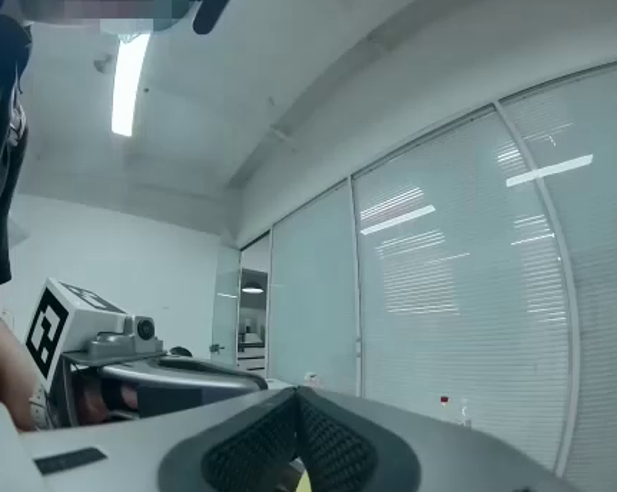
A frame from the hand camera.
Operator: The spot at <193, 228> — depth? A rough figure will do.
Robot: 3.0 meters
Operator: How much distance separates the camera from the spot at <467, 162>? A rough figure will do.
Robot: 1.1 meters
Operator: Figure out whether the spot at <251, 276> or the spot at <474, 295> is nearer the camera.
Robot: the spot at <474, 295>
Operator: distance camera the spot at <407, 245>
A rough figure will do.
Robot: 1.2 meters
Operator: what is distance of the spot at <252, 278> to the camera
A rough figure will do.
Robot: 3.0 meters
